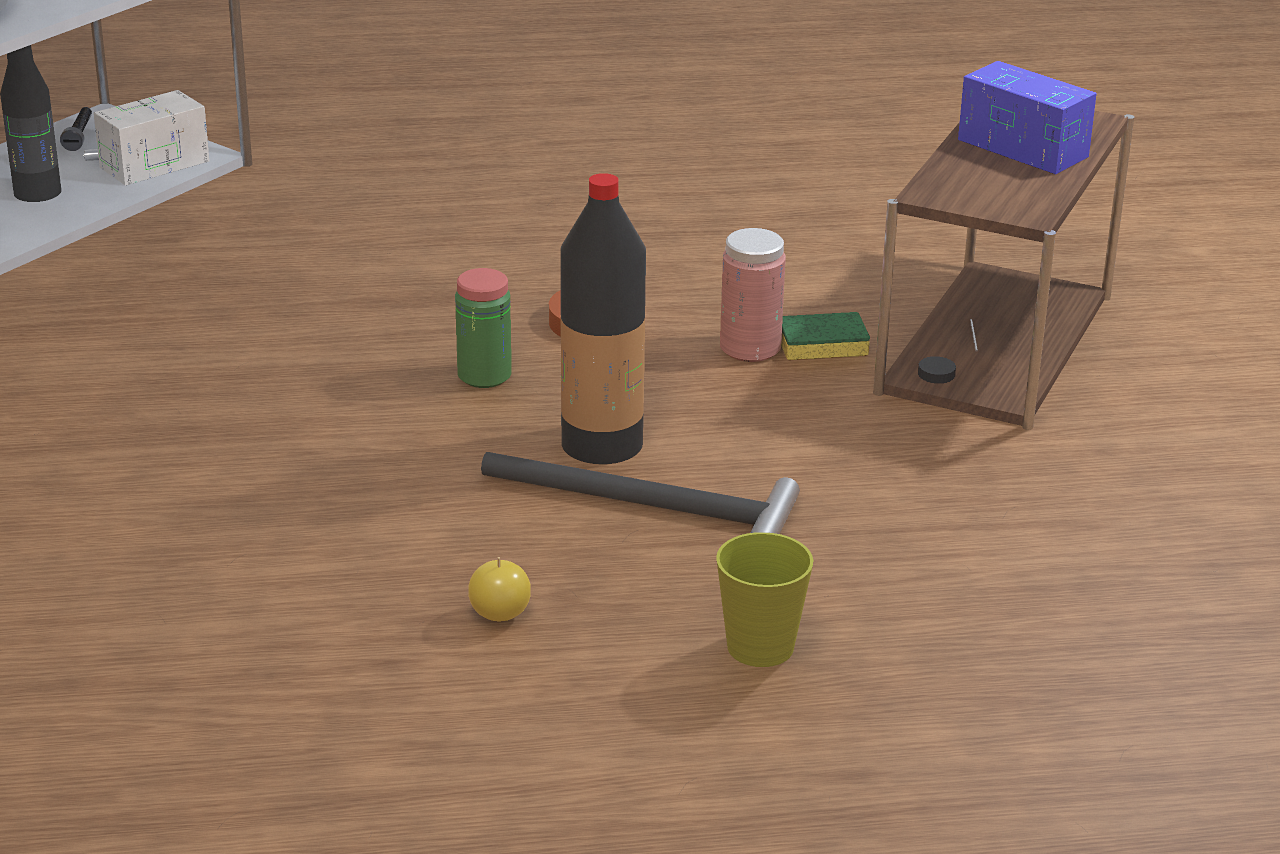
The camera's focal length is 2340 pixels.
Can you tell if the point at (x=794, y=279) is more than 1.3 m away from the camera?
yep
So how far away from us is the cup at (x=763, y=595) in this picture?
2.12 m
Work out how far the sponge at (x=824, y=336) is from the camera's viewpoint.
2.68 m
